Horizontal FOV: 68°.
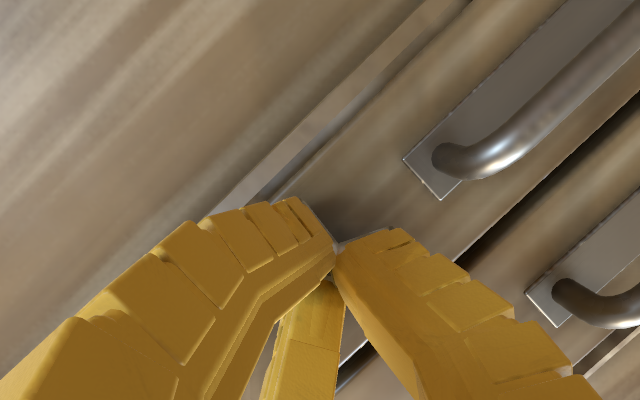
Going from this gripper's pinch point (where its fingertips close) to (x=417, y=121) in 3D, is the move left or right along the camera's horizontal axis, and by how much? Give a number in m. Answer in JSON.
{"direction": "right", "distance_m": 0.026}

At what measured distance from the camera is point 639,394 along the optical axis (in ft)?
0.57

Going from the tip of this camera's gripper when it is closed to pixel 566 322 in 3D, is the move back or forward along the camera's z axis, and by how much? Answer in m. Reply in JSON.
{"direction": "forward", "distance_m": 0.021}

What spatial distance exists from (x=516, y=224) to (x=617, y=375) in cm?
7.8

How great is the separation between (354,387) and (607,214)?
0.10 meters

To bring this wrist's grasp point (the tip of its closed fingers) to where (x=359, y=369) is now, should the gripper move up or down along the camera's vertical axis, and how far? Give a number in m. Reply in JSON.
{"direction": "down", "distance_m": 0.036}

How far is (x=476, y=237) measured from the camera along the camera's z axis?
14.6cm

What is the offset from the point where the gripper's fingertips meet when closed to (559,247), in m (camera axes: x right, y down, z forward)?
(0.073, -0.004, 0.015)

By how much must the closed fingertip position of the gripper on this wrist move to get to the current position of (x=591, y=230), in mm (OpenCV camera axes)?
(83, -9, 14)

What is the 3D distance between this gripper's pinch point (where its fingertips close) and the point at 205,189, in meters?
0.04

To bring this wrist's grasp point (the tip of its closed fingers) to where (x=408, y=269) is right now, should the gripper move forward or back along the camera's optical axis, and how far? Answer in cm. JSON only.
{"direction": "back", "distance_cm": 2.5}

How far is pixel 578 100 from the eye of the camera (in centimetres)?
10.9

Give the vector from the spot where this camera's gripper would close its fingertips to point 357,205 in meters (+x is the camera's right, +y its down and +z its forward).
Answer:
(0.009, -0.017, 0.005)

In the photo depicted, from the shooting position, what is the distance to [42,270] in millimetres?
143

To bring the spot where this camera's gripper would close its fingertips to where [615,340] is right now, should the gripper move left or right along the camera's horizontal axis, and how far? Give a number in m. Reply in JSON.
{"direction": "right", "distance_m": 0.098}

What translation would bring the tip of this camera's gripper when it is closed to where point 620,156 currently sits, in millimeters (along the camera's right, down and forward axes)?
(90, -32, 10)

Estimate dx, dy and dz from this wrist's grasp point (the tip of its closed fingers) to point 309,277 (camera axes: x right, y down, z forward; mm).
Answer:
(-5, -1, -29)

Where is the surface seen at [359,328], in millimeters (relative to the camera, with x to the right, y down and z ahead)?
(12, 40, 148)

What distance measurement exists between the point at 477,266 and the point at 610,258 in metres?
0.04

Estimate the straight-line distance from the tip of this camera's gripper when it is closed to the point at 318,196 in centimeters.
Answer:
2.0
